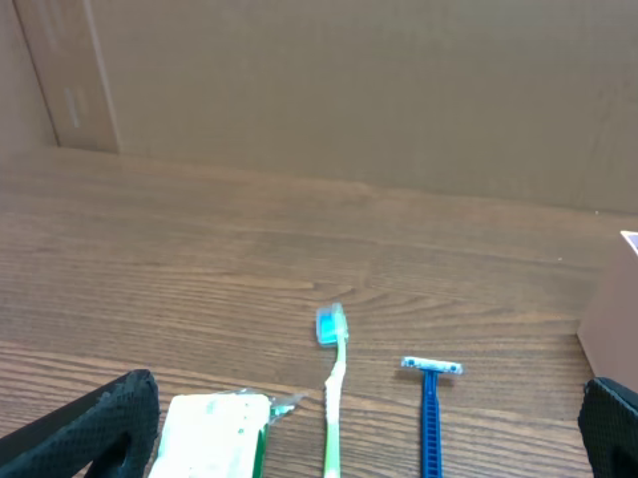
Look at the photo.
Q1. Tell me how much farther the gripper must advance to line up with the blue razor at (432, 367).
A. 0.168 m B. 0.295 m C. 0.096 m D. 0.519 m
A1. A

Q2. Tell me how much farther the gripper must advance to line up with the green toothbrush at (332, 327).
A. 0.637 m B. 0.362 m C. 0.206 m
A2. C

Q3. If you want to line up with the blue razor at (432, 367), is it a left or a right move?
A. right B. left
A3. A

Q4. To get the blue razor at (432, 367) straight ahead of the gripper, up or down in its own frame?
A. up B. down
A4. B

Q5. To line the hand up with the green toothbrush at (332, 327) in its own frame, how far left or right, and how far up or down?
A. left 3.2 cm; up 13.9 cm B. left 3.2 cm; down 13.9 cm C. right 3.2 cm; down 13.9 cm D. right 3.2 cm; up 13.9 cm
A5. B

